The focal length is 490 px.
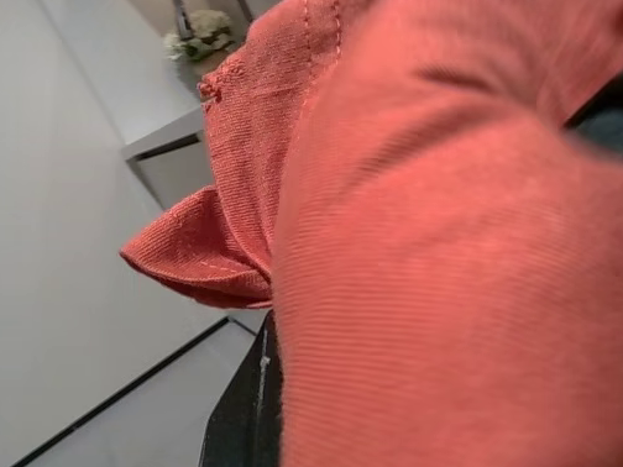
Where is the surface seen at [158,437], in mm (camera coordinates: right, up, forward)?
(-421, -566, 1283)

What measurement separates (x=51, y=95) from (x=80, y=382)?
34.57 inches

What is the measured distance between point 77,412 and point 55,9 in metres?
1.212

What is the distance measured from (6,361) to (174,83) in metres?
0.984

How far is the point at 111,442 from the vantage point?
134.9 cm

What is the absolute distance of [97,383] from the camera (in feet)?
4.976

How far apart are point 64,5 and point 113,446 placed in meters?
1.258

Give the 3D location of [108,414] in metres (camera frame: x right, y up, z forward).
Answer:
(-0.658, -0.588, 1.504)

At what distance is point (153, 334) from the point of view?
159.4 cm

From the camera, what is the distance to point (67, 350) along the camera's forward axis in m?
1.452

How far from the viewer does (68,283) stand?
1.428 meters

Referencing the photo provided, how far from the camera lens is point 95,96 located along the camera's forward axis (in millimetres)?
1416

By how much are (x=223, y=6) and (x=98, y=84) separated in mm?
433

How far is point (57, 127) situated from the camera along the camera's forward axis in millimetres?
1372

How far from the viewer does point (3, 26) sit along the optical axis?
4.209 ft

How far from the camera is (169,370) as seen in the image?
1606 millimetres

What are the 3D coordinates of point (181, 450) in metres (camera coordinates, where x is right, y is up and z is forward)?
(-0.335, -0.560, 1.197)

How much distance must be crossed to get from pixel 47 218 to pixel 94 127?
0.299 m
